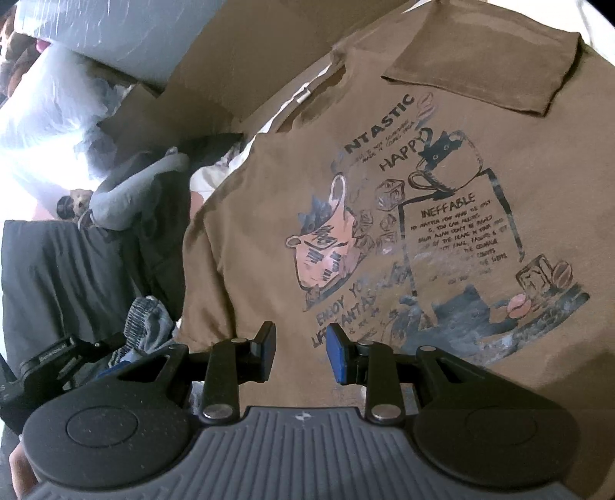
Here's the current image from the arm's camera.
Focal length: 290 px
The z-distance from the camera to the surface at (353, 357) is 9.5 cm.
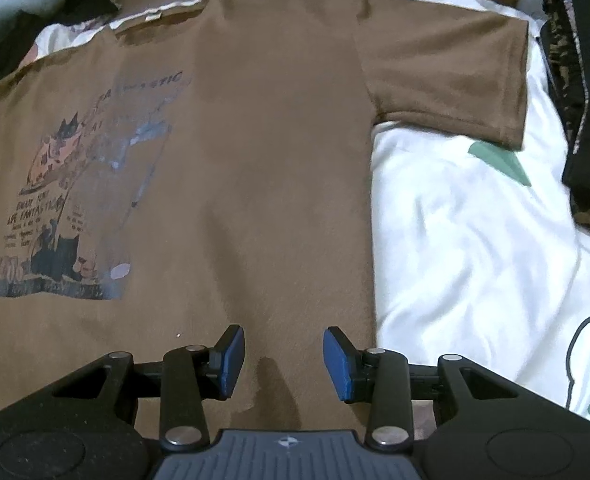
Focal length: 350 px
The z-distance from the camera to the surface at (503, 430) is 5.1 cm.
